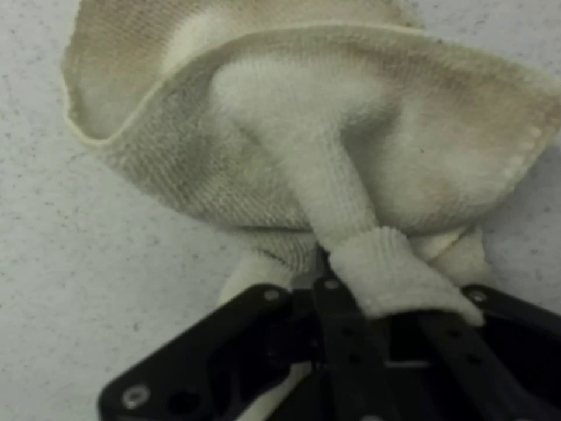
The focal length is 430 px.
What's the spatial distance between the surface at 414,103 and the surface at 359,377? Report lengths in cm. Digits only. 10.5
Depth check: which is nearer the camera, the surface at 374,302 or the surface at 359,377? surface at 359,377
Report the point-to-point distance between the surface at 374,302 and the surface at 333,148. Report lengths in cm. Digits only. 5.4
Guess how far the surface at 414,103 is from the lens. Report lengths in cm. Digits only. 15.4
